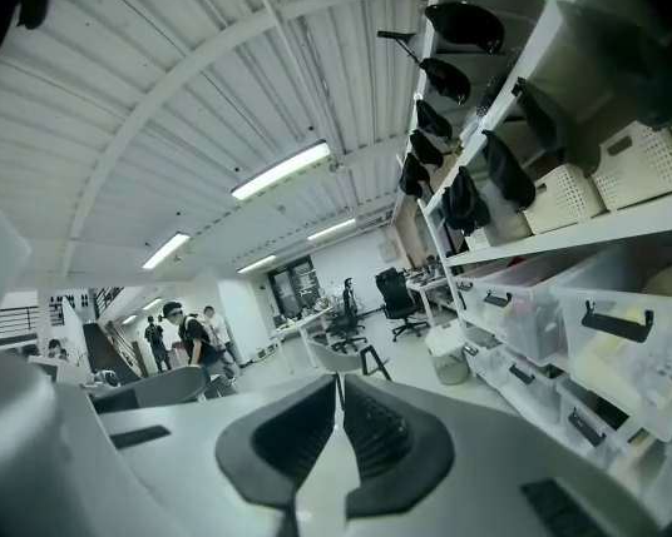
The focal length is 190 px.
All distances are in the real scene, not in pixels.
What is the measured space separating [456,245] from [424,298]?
1.260 m

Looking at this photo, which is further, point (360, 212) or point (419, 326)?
point (360, 212)

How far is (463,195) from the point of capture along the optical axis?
682 mm

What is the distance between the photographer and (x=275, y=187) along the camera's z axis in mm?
2794

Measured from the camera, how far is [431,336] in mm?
1428

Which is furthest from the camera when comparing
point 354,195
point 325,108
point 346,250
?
point 346,250

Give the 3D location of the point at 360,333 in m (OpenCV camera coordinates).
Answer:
(0.542, 1.445, 4.014)

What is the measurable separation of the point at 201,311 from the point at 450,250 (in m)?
5.280

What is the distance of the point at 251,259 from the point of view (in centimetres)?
471.4

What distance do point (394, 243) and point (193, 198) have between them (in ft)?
13.669

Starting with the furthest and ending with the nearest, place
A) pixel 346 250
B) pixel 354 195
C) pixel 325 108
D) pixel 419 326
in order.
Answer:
pixel 346 250
pixel 354 195
pixel 419 326
pixel 325 108

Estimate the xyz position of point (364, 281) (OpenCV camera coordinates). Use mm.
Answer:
(687, 304, 4547)

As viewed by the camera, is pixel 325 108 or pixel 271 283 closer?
pixel 325 108

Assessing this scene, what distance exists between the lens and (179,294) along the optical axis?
4120 mm

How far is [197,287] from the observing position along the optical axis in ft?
14.052

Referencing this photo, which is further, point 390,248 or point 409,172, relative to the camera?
point 390,248

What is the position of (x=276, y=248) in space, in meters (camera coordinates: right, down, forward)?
(-1.507, -0.516, 4.676)

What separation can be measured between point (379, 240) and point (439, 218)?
323.0cm

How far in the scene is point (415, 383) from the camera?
155.8cm

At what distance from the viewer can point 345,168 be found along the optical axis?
255.8 cm

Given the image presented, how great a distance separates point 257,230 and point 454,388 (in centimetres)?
423.6

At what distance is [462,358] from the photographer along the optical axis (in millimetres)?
1262

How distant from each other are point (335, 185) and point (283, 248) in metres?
2.119
